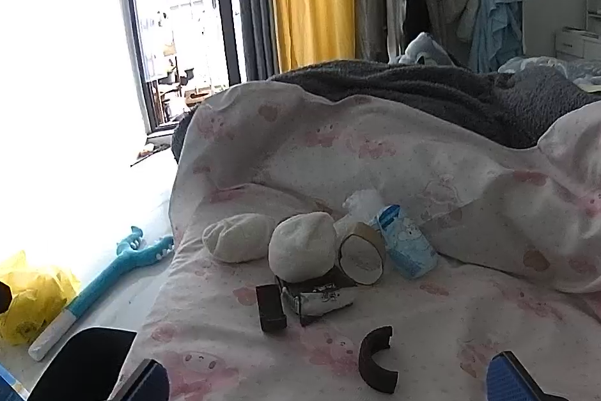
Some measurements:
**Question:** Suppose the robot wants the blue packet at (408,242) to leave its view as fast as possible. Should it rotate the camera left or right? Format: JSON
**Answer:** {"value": "left"}

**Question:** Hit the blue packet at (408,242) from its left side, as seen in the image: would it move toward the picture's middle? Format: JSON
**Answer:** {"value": "no"}

